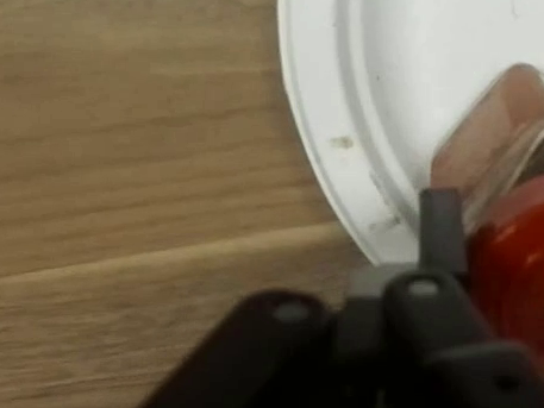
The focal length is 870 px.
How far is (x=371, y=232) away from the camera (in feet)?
0.79

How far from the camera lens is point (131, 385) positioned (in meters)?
0.29

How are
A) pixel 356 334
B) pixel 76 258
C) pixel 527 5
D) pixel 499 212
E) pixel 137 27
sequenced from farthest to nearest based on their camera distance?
pixel 76 258 → pixel 137 27 → pixel 527 5 → pixel 499 212 → pixel 356 334

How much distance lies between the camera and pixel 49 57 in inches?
10.50

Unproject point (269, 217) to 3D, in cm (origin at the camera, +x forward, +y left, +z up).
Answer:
(26.7, 0.0, -0.4)

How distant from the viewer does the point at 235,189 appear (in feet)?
0.88

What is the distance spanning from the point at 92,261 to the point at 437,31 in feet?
0.41

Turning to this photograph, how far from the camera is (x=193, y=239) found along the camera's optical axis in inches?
10.79

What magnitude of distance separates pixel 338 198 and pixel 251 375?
13.5 centimetres

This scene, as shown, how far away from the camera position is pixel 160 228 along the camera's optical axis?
275mm

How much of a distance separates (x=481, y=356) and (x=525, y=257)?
1.87 inches

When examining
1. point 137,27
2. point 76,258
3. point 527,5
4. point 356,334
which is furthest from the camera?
point 76,258

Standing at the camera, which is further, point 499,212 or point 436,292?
point 499,212

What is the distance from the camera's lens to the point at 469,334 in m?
0.11

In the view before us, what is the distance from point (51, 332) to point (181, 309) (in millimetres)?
42

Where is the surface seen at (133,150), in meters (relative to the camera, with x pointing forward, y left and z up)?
(0.270, 0.040, 0.016)

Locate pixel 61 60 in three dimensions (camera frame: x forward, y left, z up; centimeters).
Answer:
(26.6, 6.0, 4.3)

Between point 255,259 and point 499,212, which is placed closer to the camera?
point 499,212

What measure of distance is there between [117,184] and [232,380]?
0.17 m

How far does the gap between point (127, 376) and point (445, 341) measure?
0.640 ft

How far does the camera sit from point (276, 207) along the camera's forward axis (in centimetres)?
26.6

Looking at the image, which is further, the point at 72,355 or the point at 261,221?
the point at 72,355

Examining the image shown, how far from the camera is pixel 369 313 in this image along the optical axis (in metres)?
0.13
